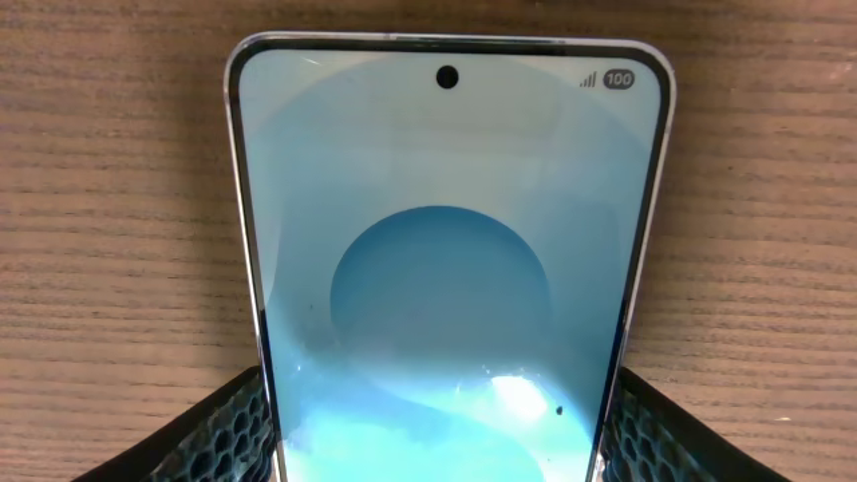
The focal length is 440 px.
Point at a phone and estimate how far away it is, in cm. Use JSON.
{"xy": [447, 155], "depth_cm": 7.0}
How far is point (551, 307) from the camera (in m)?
0.079
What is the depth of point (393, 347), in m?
0.082
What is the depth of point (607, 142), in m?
0.069
